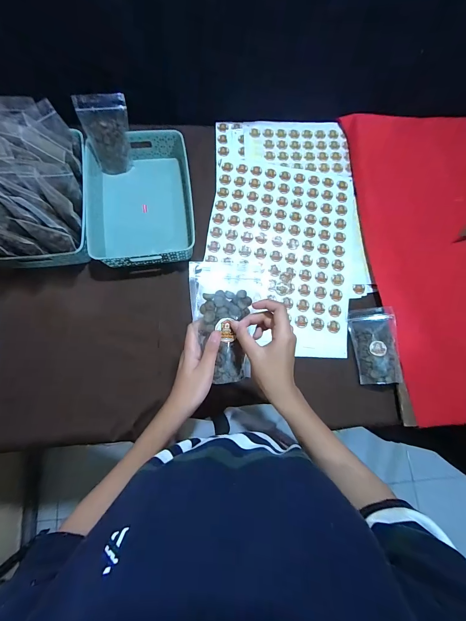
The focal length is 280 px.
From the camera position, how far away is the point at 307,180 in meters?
0.75

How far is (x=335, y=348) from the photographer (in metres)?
0.65

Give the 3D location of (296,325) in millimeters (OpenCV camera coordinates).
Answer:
(149, 36, 657)

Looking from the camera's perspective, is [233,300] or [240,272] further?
[240,272]

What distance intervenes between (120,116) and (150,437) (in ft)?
2.17

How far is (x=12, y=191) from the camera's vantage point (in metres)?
0.56

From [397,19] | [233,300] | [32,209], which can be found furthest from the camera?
[397,19]

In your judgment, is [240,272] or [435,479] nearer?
[240,272]

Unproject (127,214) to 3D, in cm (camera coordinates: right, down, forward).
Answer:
(-26.3, -23.9, 69.9)

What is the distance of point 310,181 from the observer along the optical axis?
747 mm

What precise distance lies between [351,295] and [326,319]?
88 millimetres

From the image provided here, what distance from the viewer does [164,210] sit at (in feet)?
2.34

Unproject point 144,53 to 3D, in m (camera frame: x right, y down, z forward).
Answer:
(-0.219, -0.634, 0.692)

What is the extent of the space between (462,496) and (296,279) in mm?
1332

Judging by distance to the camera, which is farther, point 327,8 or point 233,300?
point 327,8

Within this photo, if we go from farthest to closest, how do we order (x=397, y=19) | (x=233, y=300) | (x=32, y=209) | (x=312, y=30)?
(x=312, y=30), (x=397, y=19), (x=32, y=209), (x=233, y=300)

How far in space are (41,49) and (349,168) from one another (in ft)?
2.47

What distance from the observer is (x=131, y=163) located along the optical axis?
0.72 m

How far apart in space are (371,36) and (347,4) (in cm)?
8.2

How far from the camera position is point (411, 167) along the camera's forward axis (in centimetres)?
66.2

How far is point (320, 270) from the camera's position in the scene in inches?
27.01

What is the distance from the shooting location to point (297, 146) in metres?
0.77

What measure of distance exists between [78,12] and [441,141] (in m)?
0.86
